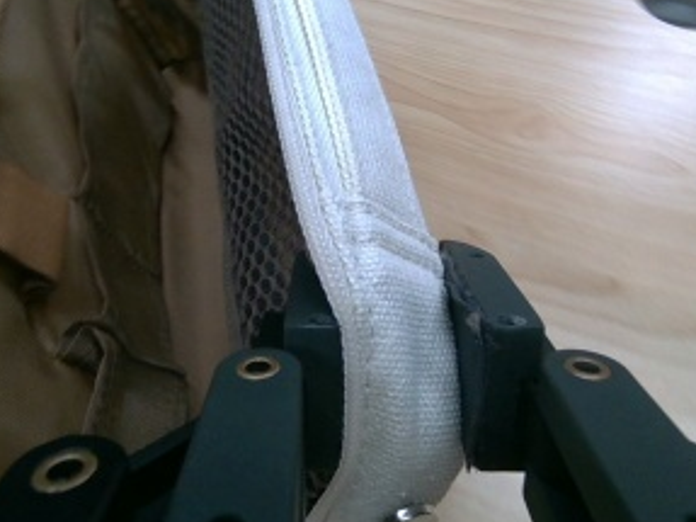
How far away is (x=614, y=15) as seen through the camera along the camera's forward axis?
24.1cm

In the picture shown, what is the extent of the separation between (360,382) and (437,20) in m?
0.22

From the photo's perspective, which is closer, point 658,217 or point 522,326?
point 522,326

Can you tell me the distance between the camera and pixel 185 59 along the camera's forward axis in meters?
0.23

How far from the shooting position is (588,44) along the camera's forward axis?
23.4cm

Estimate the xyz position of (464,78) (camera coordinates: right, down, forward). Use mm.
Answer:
(51, -81, 232)

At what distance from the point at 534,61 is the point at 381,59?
0.07 m

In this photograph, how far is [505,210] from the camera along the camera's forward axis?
198 mm

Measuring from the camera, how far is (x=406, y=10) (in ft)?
0.84

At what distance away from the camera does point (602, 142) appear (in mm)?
208

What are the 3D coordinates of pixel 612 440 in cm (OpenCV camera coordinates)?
(2.9, 2.0, 5.7)

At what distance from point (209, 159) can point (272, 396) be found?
6.89 inches

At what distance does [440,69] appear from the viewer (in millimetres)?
236

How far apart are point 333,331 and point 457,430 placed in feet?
0.09

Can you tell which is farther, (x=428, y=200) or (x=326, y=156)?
(x=428, y=200)

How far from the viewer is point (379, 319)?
0.255 feet

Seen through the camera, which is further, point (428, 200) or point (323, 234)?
point (428, 200)
